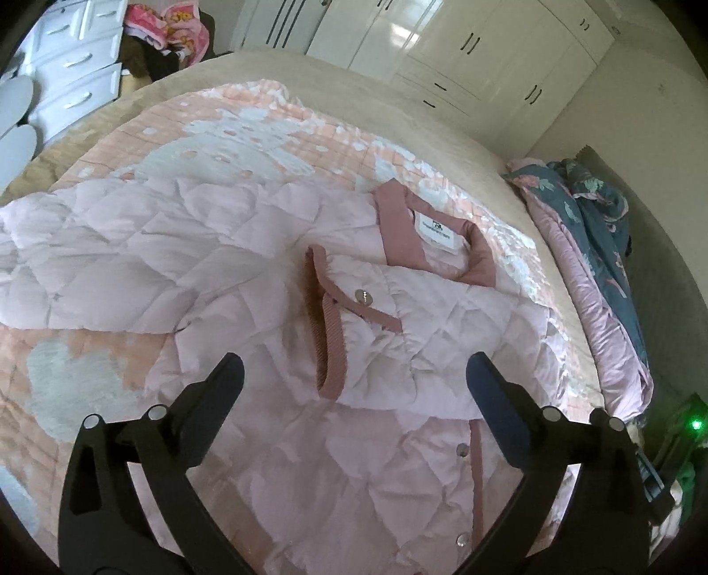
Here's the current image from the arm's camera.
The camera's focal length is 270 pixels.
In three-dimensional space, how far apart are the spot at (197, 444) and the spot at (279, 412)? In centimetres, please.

12.1 cm

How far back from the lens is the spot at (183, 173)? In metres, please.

0.284 m

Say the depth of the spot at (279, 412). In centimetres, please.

17.4 cm

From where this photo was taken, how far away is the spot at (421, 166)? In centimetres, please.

58.6 cm

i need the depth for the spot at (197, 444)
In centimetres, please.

6.1 cm

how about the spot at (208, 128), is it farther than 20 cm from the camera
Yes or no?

Yes

